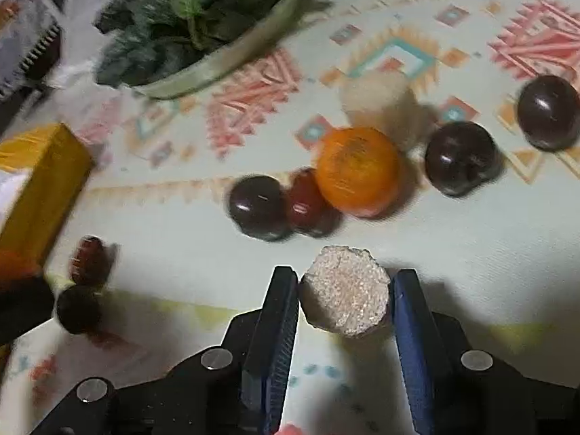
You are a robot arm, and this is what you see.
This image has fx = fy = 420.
**Question:** Any idea how wide the orange at (359, 179) is? Answer in mm. Reply in plain English.
**Answer:** Approximately 31 millimeters.

**Question:** How far is the orange at (359, 179) from where the picture was taken? Answer in mm. Reply in plain English.
**Answer:** Around 147 millimeters.

